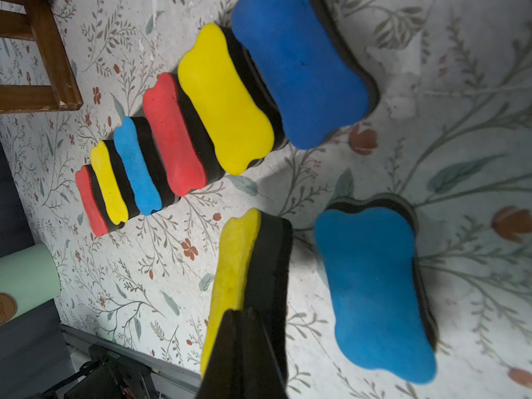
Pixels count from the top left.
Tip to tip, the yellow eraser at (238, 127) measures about 0.066m.
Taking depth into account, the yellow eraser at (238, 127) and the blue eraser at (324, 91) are 0.046m apart.
